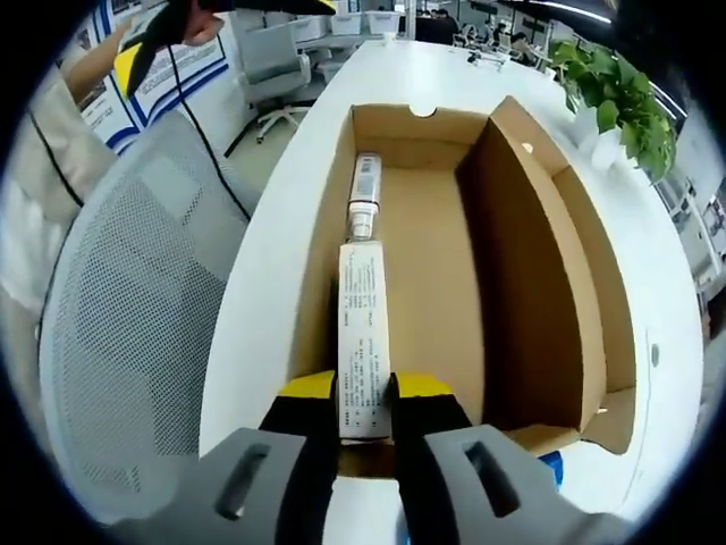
> Is the box at (x=533, y=261) nearer to the point the photo was taken from than the surface at (x=218, y=178)? (Y/N)
Y
> Quick one: depth of the long white printed tube at (x=363, y=307)?
13.3 centimeters
> How far does the surface at (x=188, y=156) lie from the point of view of this shot?
18.6 centimeters
> Which is farther out, the surface at (x=538, y=286) or the surface at (x=432, y=303)?
The surface at (x=432, y=303)
> Can you tell how far the surface at (x=449, y=199) is from the camera?
25.0 centimeters
